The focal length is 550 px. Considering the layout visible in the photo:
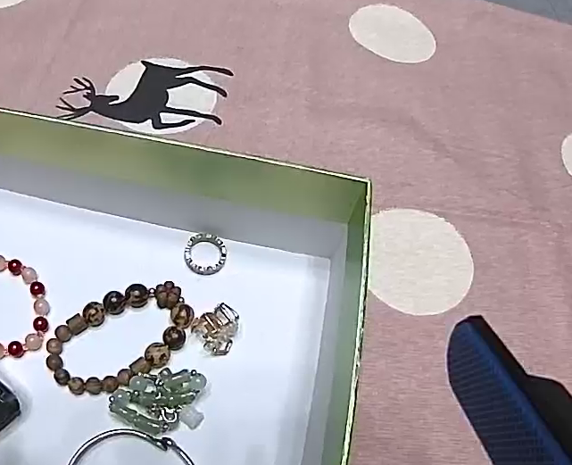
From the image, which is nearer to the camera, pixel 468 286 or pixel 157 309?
pixel 157 309

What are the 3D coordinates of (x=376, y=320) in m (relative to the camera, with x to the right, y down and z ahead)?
(0.048, 0.047, 0.285)

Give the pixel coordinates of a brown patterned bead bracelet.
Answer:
(104, 311)

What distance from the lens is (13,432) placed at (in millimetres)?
221

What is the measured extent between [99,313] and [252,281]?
7.9 cm

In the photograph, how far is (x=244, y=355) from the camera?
0.262m

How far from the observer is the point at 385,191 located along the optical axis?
1.076ft

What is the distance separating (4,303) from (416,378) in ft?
0.697

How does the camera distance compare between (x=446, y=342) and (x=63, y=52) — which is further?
(x=63, y=52)

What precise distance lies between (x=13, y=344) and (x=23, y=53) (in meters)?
0.216

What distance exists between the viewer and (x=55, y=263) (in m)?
0.268

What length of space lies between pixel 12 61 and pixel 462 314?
33.6cm

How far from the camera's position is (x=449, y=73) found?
39.6 centimetres

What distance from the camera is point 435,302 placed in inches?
11.62

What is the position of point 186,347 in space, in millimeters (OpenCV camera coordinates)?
(-47, 56, 260)

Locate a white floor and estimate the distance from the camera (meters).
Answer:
[261, 436], 0.243 meters

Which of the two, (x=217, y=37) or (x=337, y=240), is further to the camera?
(x=217, y=37)

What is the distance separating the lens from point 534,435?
3.07 inches

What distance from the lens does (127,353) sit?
0.252m

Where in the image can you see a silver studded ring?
(207, 254)

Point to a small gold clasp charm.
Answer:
(219, 327)
